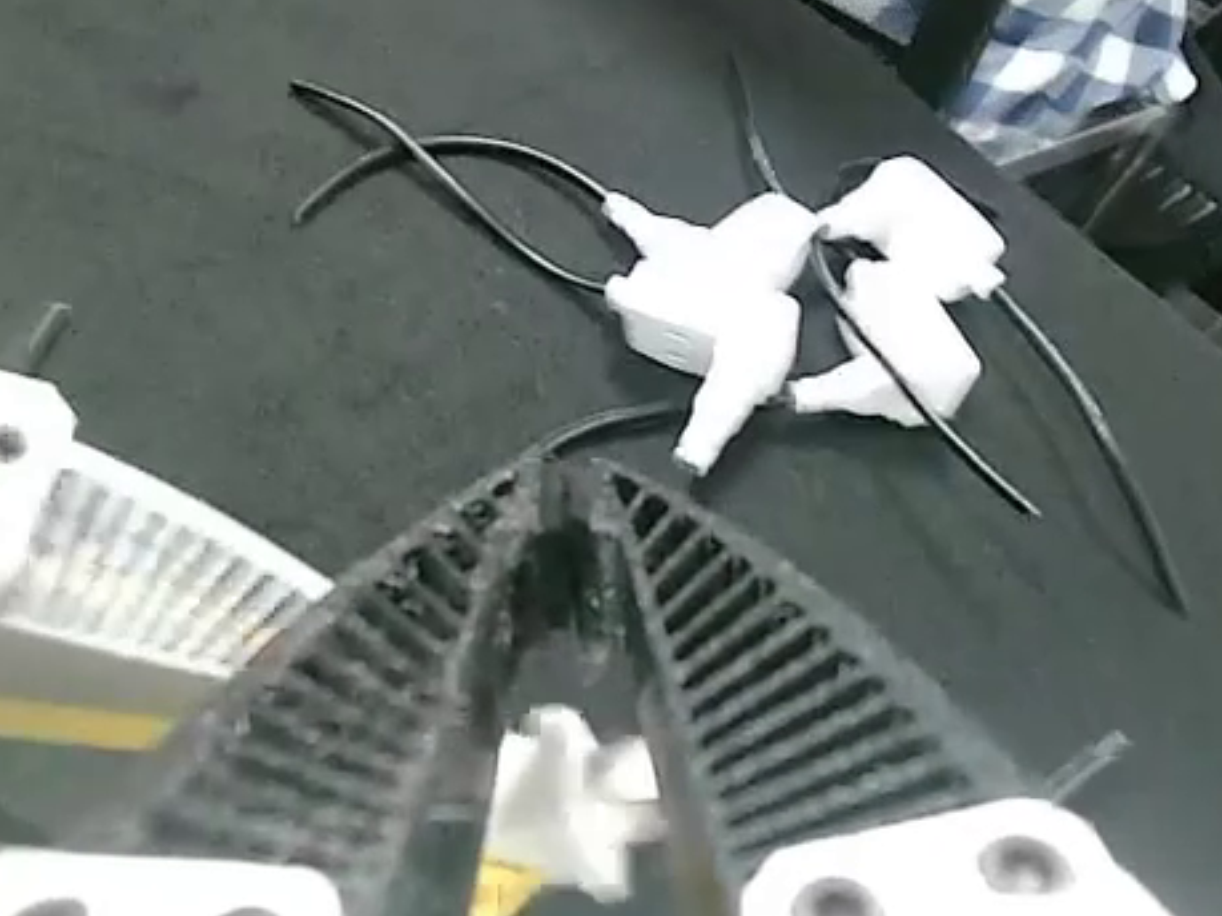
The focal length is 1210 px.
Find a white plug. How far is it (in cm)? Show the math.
Location: (909, 211)
Edge pixels: (857, 188), (1002, 272)
Span in pixels = √((1002 − 857)² + (272 − 188)²) = 168 px
True span ≈ 5.9 cm
Distance = focal length × true span ÷ span in pixels = 1210 × 5.9 ÷ 168 = 42.5 cm
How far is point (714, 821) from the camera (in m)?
0.081
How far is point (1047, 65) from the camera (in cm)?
73.6
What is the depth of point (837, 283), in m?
0.415
